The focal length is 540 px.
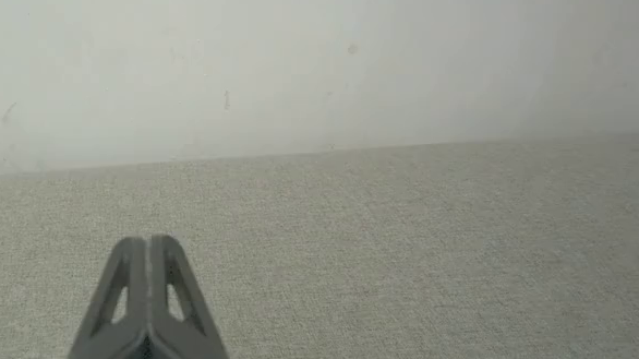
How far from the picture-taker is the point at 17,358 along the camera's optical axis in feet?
0.773

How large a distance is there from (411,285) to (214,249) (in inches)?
4.41

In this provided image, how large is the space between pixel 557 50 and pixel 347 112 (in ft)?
0.731

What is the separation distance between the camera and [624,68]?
2.223 feet

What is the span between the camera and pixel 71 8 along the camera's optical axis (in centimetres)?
45.5

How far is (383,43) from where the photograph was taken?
1.877 ft

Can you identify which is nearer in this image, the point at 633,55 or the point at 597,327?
the point at 597,327

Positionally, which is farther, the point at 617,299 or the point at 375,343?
the point at 617,299

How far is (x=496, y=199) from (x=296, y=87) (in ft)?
0.780

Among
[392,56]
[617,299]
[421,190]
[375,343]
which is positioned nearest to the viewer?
[375,343]

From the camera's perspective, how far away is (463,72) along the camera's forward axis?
0.621 meters

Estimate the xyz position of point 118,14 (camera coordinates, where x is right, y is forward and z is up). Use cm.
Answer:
(-18.2, 47.2, 15.3)

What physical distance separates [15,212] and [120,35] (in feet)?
0.711

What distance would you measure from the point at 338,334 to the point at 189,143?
0.346 m

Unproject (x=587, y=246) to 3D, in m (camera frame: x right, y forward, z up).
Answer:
(0.156, 0.378, -0.040)

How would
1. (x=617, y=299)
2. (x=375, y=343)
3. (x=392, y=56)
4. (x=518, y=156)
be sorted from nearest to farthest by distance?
(x=375, y=343)
(x=617, y=299)
(x=518, y=156)
(x=392, y=56)

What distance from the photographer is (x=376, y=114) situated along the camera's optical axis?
621 mm

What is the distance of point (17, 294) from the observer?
271 mm

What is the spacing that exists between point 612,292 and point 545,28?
35.7 cm

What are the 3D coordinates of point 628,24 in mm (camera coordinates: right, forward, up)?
(307, 644, 159)

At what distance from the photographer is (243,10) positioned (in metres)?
0.508

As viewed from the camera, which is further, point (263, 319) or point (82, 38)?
point (82, 38)

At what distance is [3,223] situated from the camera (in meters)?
0.328
